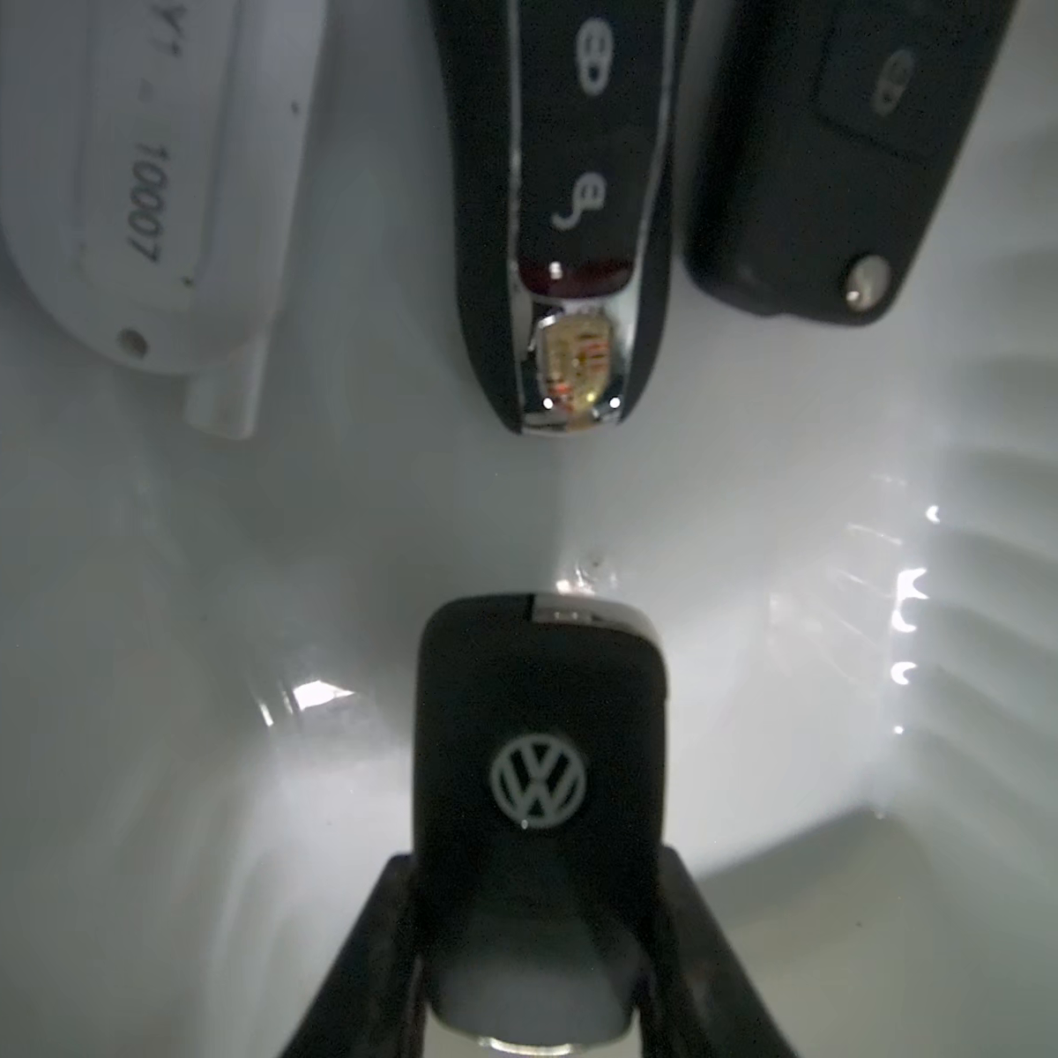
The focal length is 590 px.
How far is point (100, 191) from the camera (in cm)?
7.1
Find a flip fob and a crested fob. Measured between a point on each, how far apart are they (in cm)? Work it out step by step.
Flip fob: at (838, 155), depth ≈ 7.8 cm
Crested fob: at (570, 228), depth ≈ 7.6 cm
Gap in the image plane ≈ 3.7 cm
Depth gap = 7.8 - 7.6 = 0.2 cm
Distance = √(gap in the image plane² + depth gap²) = √(3.7² + 0.2²) = 3.7 cm
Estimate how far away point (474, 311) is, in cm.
8.5
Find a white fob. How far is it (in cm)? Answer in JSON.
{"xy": [150, 202], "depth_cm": 7.2}
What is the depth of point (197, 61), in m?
0.07
